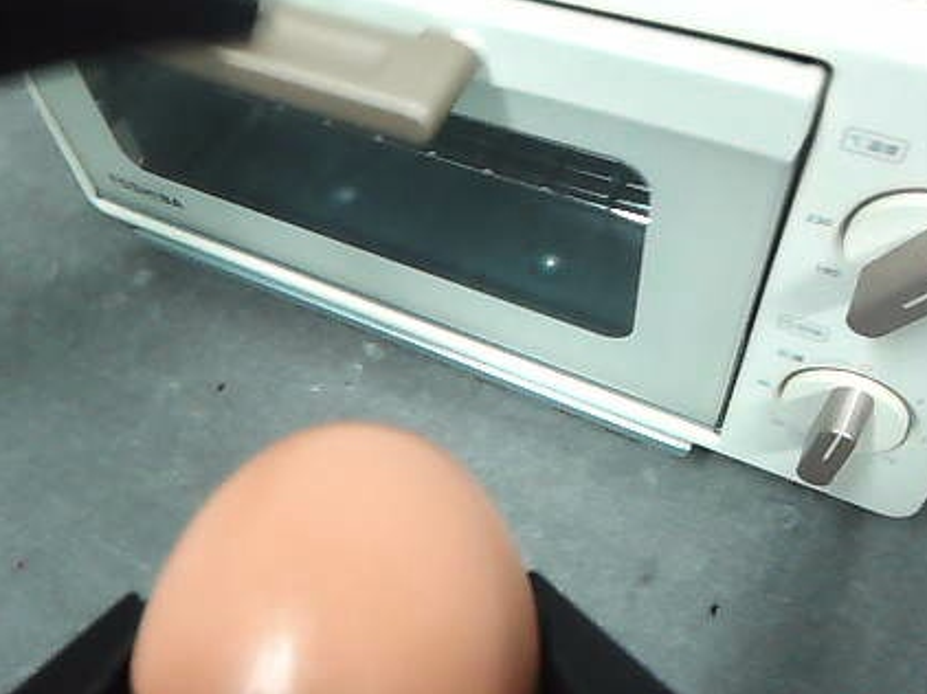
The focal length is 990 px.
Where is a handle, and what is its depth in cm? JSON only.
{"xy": [356, 73], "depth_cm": 24.9}
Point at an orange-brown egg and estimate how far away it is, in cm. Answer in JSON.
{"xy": [332, 653], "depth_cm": 8.5}
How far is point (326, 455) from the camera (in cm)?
10.3
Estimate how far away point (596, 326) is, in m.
0.340
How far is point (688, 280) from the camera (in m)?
0.294
